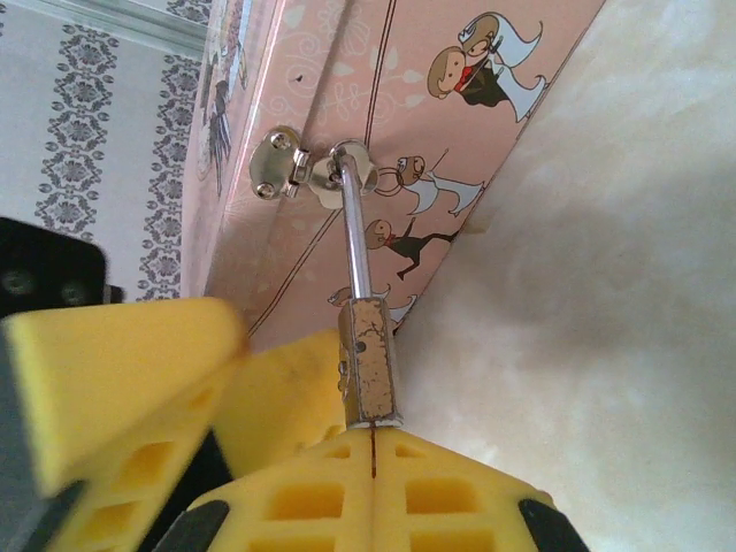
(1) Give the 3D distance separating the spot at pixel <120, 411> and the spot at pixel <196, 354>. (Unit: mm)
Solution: 15 mm
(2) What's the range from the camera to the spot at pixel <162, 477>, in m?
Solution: 0.085 m
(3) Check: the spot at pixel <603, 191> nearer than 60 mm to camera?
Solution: nope
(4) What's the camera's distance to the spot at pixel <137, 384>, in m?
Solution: 0.077 m
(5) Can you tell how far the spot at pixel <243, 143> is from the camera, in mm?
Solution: 121 mm
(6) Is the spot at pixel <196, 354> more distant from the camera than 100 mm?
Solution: nope
